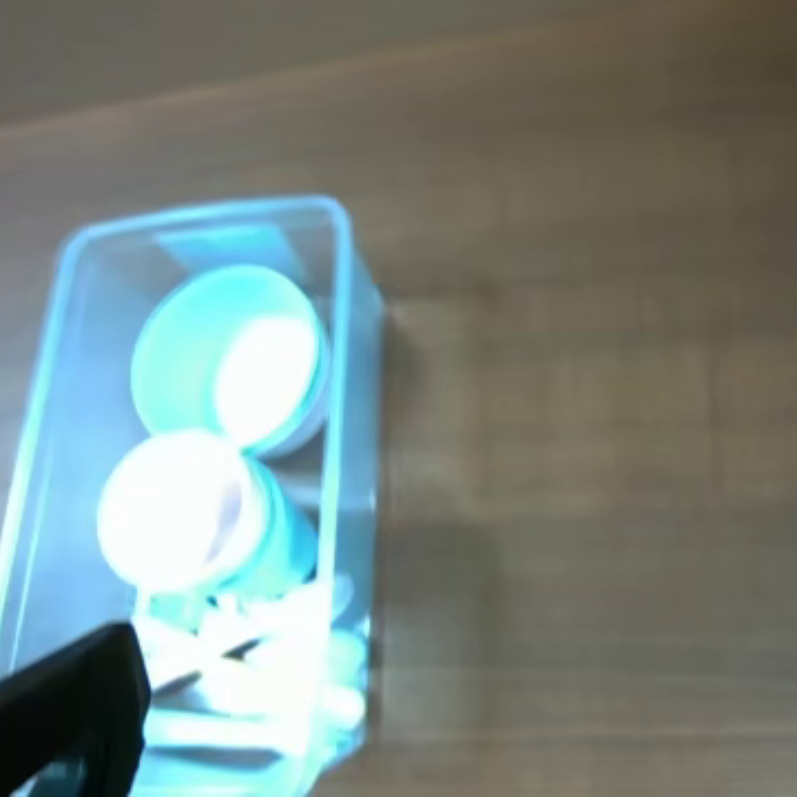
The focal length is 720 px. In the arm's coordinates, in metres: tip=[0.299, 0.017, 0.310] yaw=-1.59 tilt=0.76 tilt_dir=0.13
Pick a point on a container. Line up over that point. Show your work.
Container: at (264, 740)
Spot straight below the gripper: (593, 642)
Offset right in the image ≈ -0.189 m
Offset up in the image ≈ -0.056 m
Image right, in the arm's axes = (cos(yaw), sin(yaw)) = (cos(-1.59), sin(-1.59)) = (-0.019, -1.000)
Image up, in the arm's axes = (-sin(yaw), cos(yaw)) = (1.000, -0.019)
Move = offset right * image right + offset up * image up = -0.189 * (-0.019, -1.000) + (-0.056) * (1.000, -0.019) = (-0.052, 0.190) m
Target = tip + move = (0.299, 0.017) + (-0.052, 0.190) = (0.247, 0.207) m
Length of the move = sqrt((-0.052)^2 + 0.190^2) = 0.197 m
Lined up to begin with (within 0.02 m)? 0.197 >= 0.02, so no
